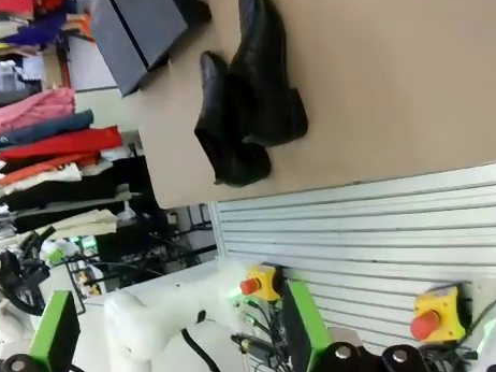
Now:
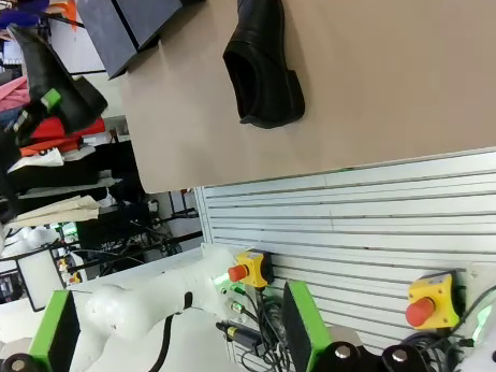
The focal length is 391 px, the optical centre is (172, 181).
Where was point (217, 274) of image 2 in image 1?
[230, 287]
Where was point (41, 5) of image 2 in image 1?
[58, 22]
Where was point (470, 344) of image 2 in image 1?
[475, 357]
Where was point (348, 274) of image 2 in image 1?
[357, 287]
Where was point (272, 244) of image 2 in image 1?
[283, 258]
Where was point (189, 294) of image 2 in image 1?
[202, 306]
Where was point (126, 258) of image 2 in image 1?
[145, 271]
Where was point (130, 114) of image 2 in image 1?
[143, 130]
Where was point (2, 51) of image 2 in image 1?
[21, 66]
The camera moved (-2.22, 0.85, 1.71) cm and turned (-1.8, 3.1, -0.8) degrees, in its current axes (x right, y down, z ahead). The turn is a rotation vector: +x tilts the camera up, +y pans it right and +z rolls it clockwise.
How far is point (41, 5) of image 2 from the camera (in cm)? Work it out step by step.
Match in image 1: (58, 22)
Lens distortion: too large to triangulate
Depth by eye ~ 434.4 cm
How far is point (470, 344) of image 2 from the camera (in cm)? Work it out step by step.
Match in image 1: (475, 357)
Lens distortion: too large to triangulate
Depth by eye ~ 42.3 cm
